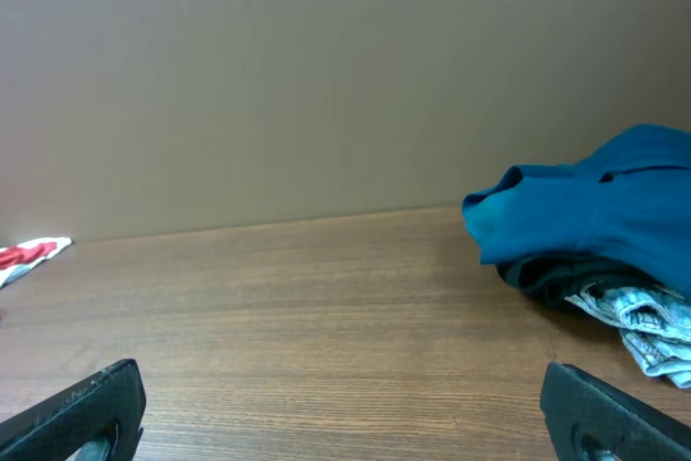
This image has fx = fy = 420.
[request] Is the dark blue garment at x=655, y=206 to the gripper's left or to its right?
[reply] right
[request] Please estimate how far the dark blue garment at x=655, y=206 lies ahead of the gripper tips along its pointing axis.
[reply] ~21.9 cm
